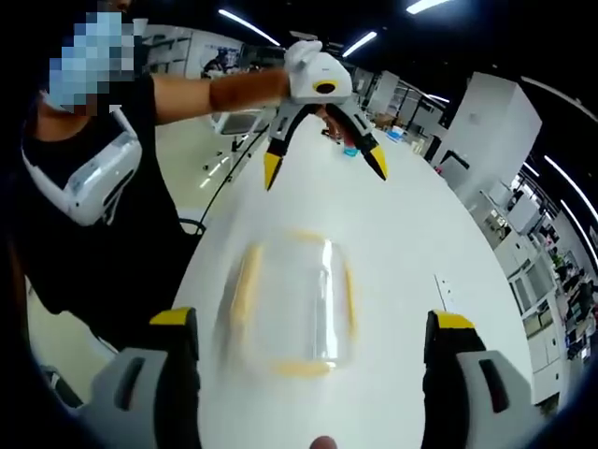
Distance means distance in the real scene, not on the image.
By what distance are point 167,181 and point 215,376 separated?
1.91 m

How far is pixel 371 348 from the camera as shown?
28.1cm

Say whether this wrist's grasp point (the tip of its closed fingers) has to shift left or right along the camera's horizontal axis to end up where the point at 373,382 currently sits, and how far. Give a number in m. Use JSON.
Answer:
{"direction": "right", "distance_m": 0.093}

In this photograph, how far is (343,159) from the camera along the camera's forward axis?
2.661ft

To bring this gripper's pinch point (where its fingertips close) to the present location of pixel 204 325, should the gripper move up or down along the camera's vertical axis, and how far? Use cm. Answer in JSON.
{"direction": "down", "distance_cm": 9.2}

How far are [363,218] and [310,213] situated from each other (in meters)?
0.15

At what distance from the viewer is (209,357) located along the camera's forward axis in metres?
0.21

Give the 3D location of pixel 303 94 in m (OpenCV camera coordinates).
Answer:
(-0.008, -0.160, 0.197)

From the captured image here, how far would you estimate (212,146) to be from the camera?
6.848 feet

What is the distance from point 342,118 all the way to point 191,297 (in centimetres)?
35.9

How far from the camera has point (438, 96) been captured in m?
3.43

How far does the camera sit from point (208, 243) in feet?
1.13

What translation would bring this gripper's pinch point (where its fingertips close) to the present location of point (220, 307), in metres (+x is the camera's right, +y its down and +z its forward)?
(-0.153, 0.071, 0.142)

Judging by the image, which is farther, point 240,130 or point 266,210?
point 240,130

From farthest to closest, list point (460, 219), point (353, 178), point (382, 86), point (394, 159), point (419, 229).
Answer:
1. point (382, 86)
2. point (394, 159)
3. point (460, 219)
4. point (353, 178)
5. point (419, 229)

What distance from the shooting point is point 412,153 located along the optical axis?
139.5cm

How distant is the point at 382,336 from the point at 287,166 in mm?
564

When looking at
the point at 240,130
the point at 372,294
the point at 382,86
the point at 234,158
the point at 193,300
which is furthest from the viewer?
the point at 382,86

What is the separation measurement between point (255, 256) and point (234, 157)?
6.352 feet

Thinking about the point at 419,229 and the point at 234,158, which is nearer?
the point at 419,229

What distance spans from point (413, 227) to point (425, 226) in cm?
7.5

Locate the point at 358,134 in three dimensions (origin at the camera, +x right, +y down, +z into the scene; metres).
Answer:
(0.067, -0.127, 0.242)

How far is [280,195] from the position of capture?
0.51m

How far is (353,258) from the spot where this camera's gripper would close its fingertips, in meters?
0.30

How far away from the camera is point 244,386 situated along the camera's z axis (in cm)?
19.4

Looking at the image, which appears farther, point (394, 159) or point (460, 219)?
point (394, 159)

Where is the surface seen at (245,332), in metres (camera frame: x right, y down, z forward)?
(-0.096, 0.157, 0.253)
